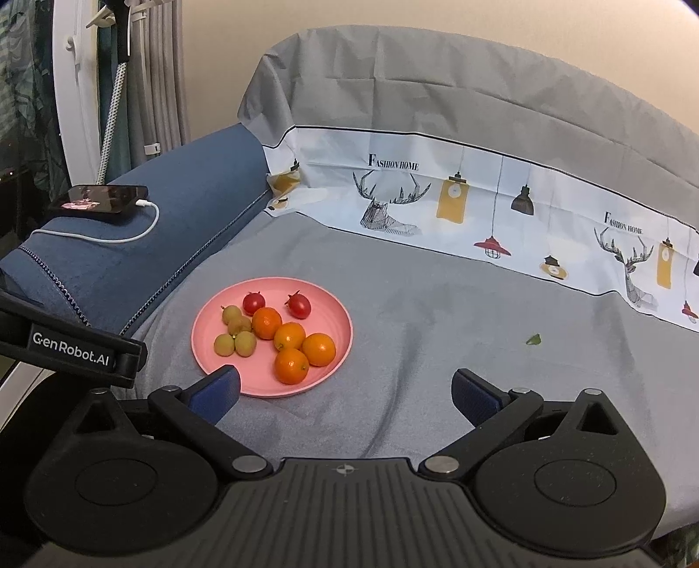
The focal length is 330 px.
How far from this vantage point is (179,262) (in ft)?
1.47

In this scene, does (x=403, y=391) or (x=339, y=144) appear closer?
(x=403, y=391)

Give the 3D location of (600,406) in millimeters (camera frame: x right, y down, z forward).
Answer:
(73, 33, 69)

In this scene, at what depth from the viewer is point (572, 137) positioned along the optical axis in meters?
0.57

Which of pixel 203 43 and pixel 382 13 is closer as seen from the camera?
pixel 382 13

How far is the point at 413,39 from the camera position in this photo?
1.856 ft

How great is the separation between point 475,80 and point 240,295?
653 millimetres

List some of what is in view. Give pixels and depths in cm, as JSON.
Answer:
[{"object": "grey cloth", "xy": [437, 315], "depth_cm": 46.6}, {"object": "blue armrest", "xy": [183, 219], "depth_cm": 43.9}]

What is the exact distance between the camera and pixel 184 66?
0.84 metres

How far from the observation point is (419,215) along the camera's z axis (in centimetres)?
68.4

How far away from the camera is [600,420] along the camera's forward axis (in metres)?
0.07

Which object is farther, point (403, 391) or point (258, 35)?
point (258, 35)

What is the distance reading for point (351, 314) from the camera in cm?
46.1

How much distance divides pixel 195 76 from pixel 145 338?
983 mm

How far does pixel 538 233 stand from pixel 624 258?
0.809ft

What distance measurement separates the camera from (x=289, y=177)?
2.317 feet

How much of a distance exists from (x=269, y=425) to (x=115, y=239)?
286 mm

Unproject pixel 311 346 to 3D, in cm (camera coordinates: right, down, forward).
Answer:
(-3.9, 6.1, 36.7)
